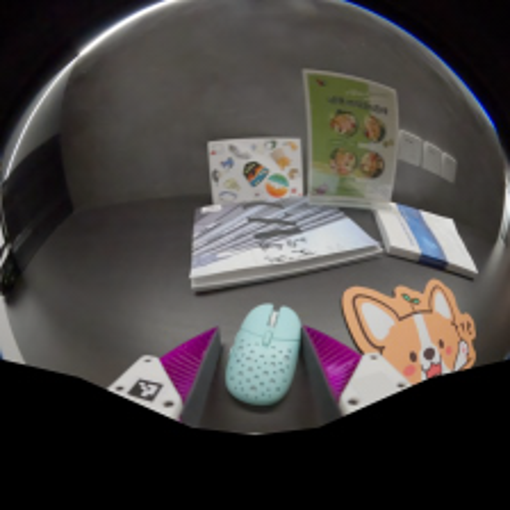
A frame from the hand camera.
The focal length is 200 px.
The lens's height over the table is 0.192 m.
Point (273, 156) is 0.107 m above the table.
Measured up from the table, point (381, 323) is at 0.000 m.
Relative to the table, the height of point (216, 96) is 0.265 m.
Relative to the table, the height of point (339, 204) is 0.018 m.
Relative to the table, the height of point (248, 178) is 0.061 m.
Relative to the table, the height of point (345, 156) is 0.129 m.
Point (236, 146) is 0.134 m above the table.
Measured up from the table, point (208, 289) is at 0.000 m.
